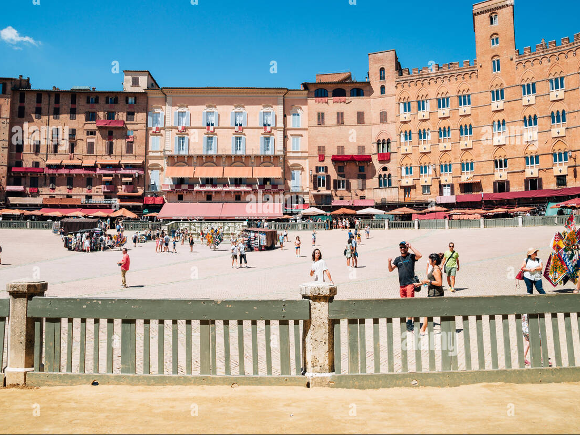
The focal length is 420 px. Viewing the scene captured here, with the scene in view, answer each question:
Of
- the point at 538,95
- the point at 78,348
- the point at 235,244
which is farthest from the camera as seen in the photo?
the point at 538,95

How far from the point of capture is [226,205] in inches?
2103

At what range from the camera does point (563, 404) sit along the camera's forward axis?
4123 mm

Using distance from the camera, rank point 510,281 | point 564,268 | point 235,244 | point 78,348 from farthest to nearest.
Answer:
point 235,244 > point 510,281 > point 564,268 > point 78,348

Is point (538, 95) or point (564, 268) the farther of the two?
point (538, 95)

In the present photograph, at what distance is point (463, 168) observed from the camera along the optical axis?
51883 millimetres

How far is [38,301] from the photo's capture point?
4.69 meters

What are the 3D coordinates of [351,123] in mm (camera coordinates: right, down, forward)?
(8070, -12375, 56717)

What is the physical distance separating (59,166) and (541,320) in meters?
59.2

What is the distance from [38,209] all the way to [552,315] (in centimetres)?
5797

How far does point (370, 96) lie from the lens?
186ft

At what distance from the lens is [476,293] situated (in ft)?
40.5

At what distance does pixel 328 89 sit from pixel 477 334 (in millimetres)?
55703

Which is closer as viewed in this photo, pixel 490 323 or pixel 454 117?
pixel 490 323

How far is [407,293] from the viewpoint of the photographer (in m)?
8.26

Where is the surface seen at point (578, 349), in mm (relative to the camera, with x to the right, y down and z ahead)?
(5404, 2479, 8105)

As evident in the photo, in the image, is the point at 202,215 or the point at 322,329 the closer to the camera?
the point at 322,329

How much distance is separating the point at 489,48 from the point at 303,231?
107ft

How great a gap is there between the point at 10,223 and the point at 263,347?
132 feet

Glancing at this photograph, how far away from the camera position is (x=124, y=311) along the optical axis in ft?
15.4

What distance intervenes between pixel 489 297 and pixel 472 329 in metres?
4.73

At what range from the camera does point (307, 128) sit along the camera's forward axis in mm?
57455

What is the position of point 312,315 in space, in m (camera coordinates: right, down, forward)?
(0.24, 1.07, 4.64)
